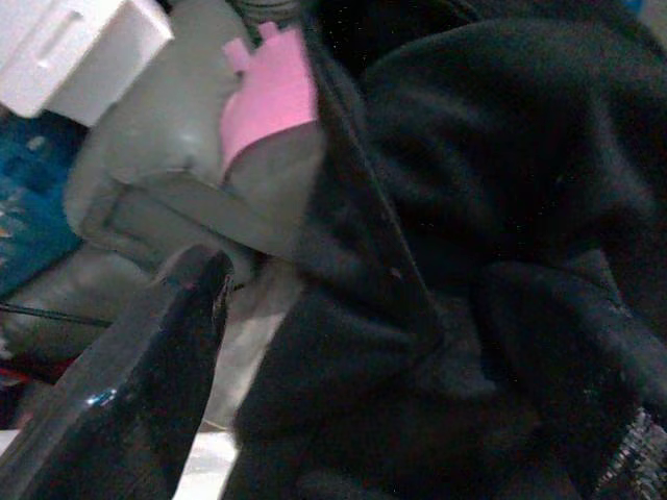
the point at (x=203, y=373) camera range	0.08 meters
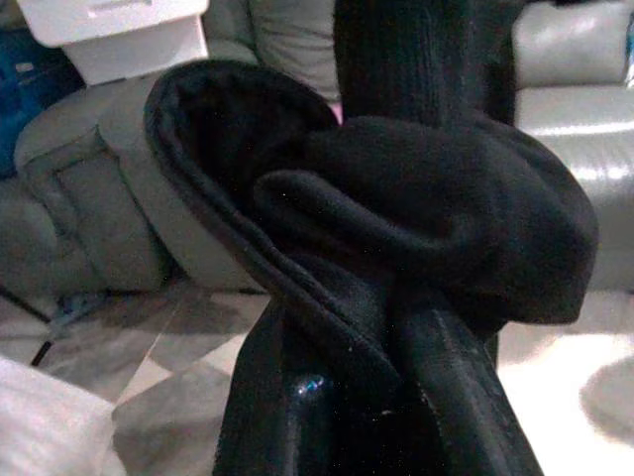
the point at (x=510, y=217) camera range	0.07 meters
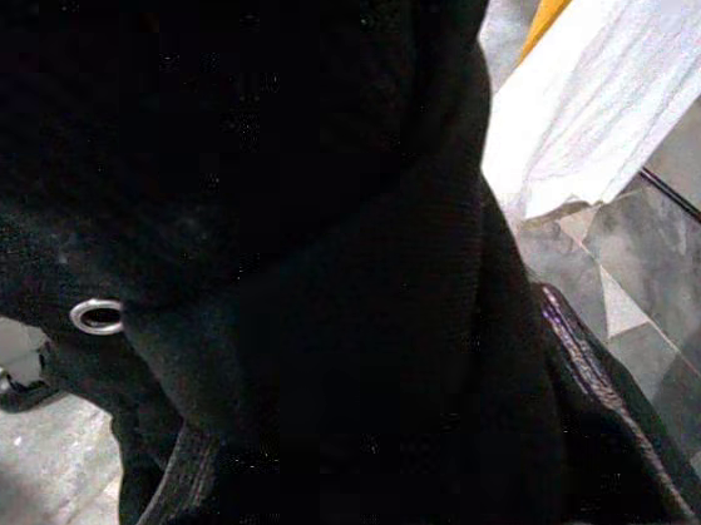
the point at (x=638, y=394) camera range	0.07 meters
